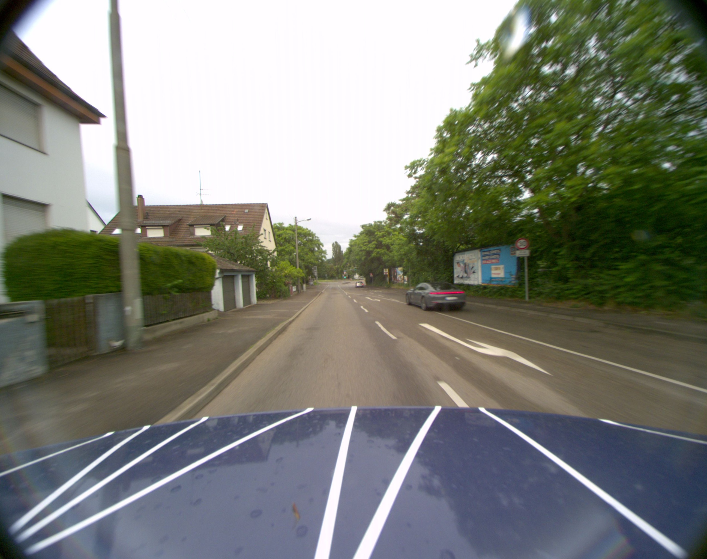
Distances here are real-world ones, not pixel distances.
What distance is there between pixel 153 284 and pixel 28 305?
2002 mm

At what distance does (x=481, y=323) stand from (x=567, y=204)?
4942mm

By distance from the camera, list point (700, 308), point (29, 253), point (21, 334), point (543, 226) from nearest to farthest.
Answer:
point (21, 334)
point (29, 253)
point (700, 308)
point (543, 226)

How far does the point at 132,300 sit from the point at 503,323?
10.8 metres

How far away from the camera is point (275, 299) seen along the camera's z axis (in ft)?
73.5

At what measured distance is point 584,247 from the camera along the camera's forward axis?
10.2 m

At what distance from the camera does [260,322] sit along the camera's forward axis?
987 cm

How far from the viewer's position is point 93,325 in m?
4.91

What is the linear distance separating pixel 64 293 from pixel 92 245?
3.46ft

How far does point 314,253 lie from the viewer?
54.1 meters

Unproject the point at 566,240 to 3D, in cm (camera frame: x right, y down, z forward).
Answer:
(853, -168, 1002)

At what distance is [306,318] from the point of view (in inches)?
446

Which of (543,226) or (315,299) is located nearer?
(543,226)

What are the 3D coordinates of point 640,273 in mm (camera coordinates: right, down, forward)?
(8982, -268, 7801)

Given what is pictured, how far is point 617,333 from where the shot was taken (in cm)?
702

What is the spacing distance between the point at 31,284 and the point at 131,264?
161 cm

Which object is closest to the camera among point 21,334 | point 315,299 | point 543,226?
point 21,334

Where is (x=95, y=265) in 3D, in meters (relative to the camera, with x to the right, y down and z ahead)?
(-5.26, -0.34, 5.03)

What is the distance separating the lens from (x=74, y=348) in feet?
15.0

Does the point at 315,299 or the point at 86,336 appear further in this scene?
the point at 315,299

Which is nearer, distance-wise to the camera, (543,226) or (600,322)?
(600,322)

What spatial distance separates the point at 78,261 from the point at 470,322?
36.1 feet

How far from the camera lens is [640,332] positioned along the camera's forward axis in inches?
257
